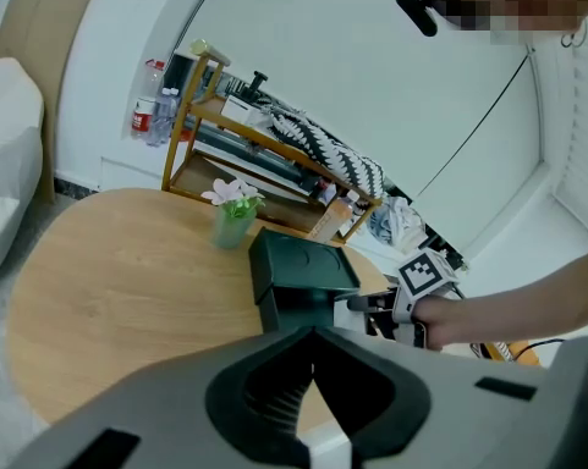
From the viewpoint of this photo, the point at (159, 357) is 20.1 cm away.
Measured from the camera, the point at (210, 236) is 41.2 cm away.
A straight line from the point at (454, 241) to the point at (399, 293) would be 243.4 cm long.
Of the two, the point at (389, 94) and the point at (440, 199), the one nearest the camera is the point at (389, 94).
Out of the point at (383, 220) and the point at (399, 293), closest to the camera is the point at (399, 293).
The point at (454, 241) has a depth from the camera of 183.5 cm.
